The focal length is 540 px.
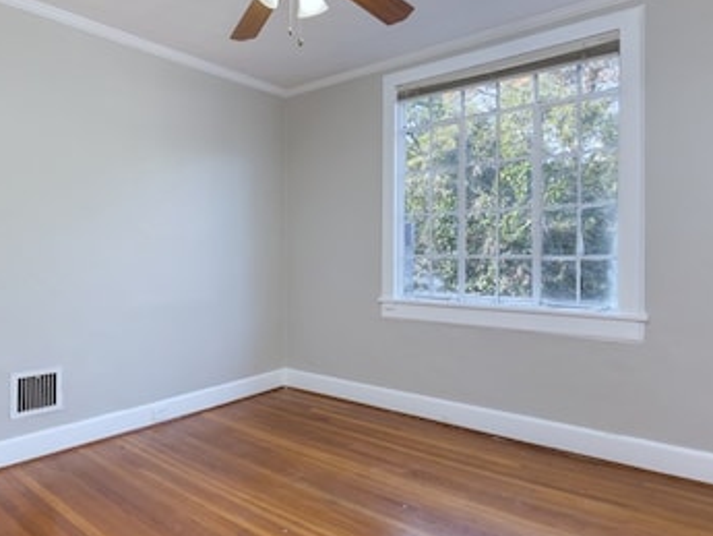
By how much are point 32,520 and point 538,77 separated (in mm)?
3578

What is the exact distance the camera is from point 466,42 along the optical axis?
11.9 ft

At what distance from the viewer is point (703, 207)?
3.06 metres

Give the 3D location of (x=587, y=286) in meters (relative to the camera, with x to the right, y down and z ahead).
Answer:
(1.23, 0.10, 3.38)

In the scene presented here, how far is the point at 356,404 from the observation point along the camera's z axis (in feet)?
13.4

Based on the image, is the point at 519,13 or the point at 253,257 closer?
the point at 519,13

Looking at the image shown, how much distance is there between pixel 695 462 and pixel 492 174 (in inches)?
71.9

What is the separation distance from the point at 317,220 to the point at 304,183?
332 millimetres

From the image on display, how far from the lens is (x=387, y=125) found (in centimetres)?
397

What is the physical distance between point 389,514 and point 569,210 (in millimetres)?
1992

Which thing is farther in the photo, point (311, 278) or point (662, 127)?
point (311, 278)

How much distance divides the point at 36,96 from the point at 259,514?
242cm

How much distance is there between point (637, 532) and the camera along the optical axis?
248 centimetres

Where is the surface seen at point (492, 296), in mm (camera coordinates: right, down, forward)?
(805, 182, 3681)

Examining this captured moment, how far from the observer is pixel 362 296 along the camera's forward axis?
4104 mm

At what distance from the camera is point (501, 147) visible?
3.62 m

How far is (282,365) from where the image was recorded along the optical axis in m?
4.50

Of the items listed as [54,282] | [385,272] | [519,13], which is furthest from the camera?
[385,272]

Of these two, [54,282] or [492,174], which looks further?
[492,174]

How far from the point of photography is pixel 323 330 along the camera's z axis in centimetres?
431

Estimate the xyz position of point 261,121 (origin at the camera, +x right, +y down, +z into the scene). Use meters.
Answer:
(-0.79, -1.18, 4.23)

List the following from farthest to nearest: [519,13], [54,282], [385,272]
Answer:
[385,272], [519,13], [54,282]

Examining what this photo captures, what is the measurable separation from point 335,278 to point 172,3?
227 cm
